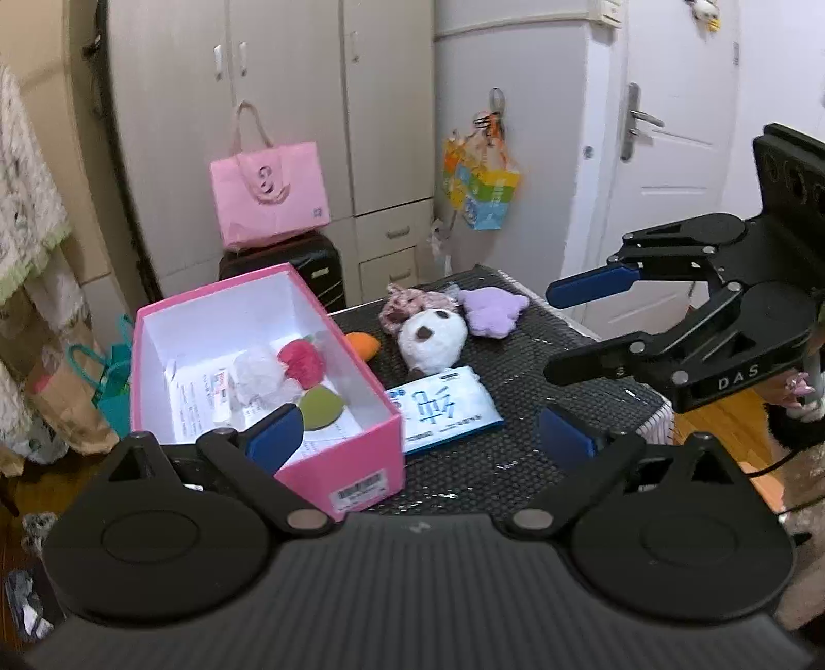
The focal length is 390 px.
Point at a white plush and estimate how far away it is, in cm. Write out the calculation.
Pixel: (431, 338)
Endpoints: (401, 354), (466, 325)
Size in pixels = √((466 − 401)² + (354 − 325)²) = 71 px
Real size ≈ 8.5 cm
Distance = focal length × real size / size in pixels = 390 × 8.5 / 71 = 46.7 cm
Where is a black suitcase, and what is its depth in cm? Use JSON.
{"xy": [310, 252], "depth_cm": 104.2}
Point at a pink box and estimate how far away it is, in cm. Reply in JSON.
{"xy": [193, 333], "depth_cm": 42.7}
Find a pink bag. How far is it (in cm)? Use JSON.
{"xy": [270, 194], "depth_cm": 97.5}
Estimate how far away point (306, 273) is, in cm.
103.9
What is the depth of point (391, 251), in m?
1.471
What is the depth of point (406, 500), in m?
0.322
